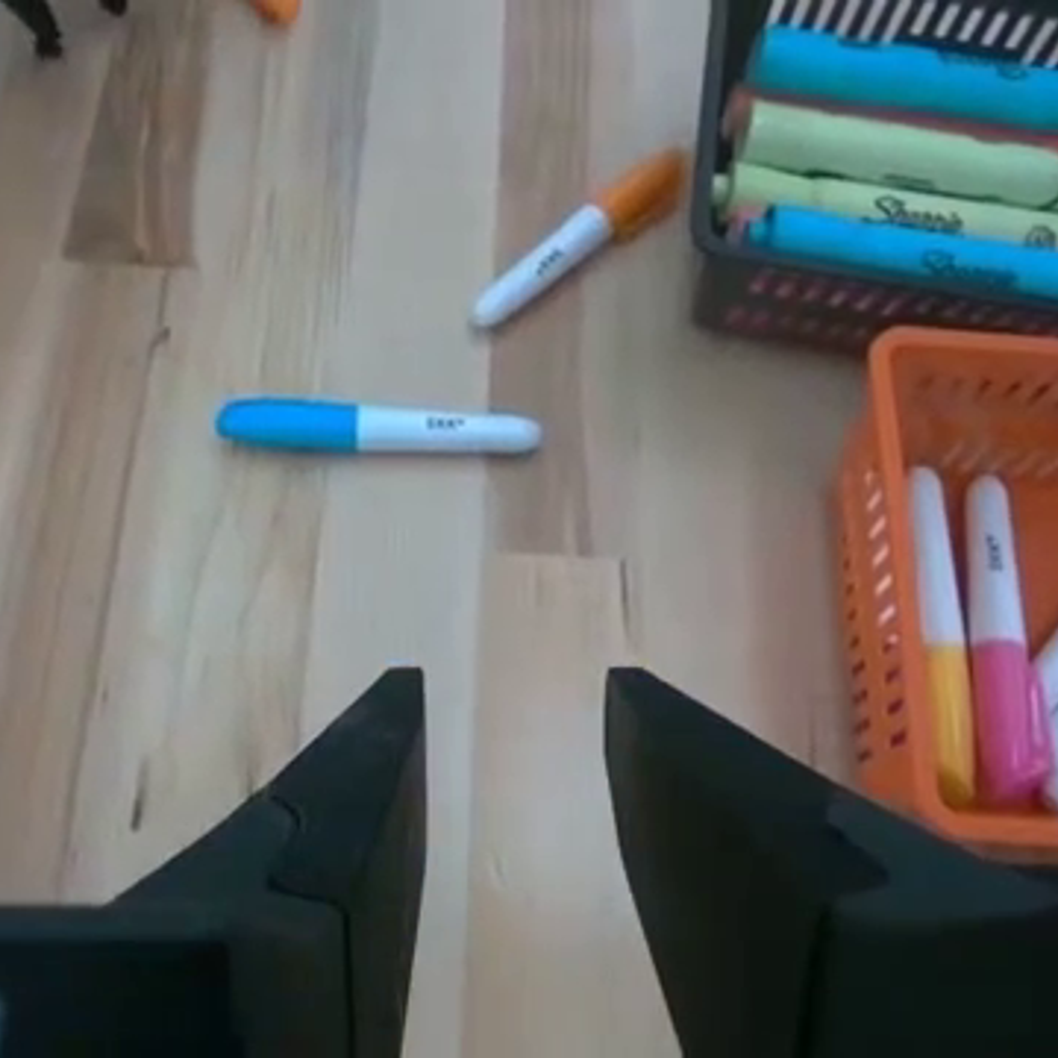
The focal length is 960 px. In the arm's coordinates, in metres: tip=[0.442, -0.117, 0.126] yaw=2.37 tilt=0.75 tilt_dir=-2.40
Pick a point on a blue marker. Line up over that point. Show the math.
Blue marker: at (374, 433)
Where the gripper would land: (439, 814)
Offset right in the picture ≈ -0.017 m
Offset up in the picture ≈ 0.098 m
Picture right, in the arm's axes = (cos(yaw), sin(yaw)) = (cos(2.37), sin(2.37)) = (-0.717, 0.697)
Picture up, in the arm's axes = (-sin(yaw), cos(yaw)) = (-0.697, -0.717)
Move = offset right × picture right + offset up × picture up = -0.017 × (-0.717, 0.697) + 0.098 × (-0.697, -0.717) = (-0.056, -0.082) m
Target = tip + move = (0.442, -0.117) + (-0.056, -0.082) = (0.386, -0.199) m
Length of the move = √((-0.056)² + (-0.082)²) = 0.099 m
Lined up before moving (within 0.02 m)? 0.099 ≥ 0.02, so no
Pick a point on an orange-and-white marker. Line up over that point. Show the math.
Orange-and-white marker: at (574, 239)
Where the gripper would land: (439, 814)
Offset right in the picture ≈ 0.040 m
Offset up in the picture ≈ 0.161 m
Picture right, in the arm's axes = (cos(yaw), sin(yaw)) = (cos(2.37), sin(2.37)) = (-0.717, 0.697)
Picture up, in the arm's axes = (-sin(yaw), cos(yaw)) = (-0.697, -0.717)
Move = offset right × picture right + offset up × picture up = 0.040 × (-0.717, 0.697) + 0.161 × (-0.697, -0.717) = (-0.141, -0.088) m
Target = tip + move = (0.442, -0.117) + (-0.141, -0.088) = (0.301, -0.205) m
Length of the move = √((-0.141)² + (-0.088)²) = 0.166 m
Lined up before moving (within 0.02 m)? 0.166 ≥ 0.02, so no
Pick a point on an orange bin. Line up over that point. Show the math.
Orange bin: at (865, 601)
Where the gripper would land: (439, 814)
Offset right in the picture ≈ 0.103 m
Offset up in the picture ≈ 0.049 m
Picture right, in the arm's axes = (cos(yaw), sin(yaw)) = (cos(2.37), sin(2.37)) = (-0.717, 0.697)
Picture up, in the arm's axes = (-sin(yaw), cos(yaw)) = (-0.697, -0.717)
Move = offset right × picture right + offset up × picture up = 0.103 × (-0.717, 0.697) + 0.049 × (-0.697, -0.717) = (-0.108, 0.037) m
Target = tip + move = (0.442, -0.117) + (-0.108, 0.037) = (0.334, -0.080) m
Length of the move = √((-0.108)² + 0.037²) = 0.114 m
Lined up before moving (within 0.02 m)? 0.114 ≥ 0.02, so no
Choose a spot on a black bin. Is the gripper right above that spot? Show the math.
Black bin: at (994, 295)
Where the gripper would land: (439, 814)
Offset right in the picture ≈ 0.135 m
Offset up in the picture ≈ 0.118 m
Picture right, in the arm's axes = (cos(yaw), sin(yaw)) = (cos(2.37), sin(2.37)) = (-0.717, 0.697)
Picture up, in the arm's axes = (-sin(yaw), cos(yaw)) = (-0.697, -0.717)
Move = offset right × picture right + offset up × picture up = 0.135 × (-0.717, 0.697) + 0.118 × (-0.697, -0.717) = (-0.179, 0.009) m
Target = tip + move = (0.442, -0.117) + (-0.179, 0.009) = (0.263, -0.108) m
Length of the move = √((-0.179)² + 0.009²) = 0.179 m
Lined up (within 0.02 m)? 0.179 ≥ 0.02, so no
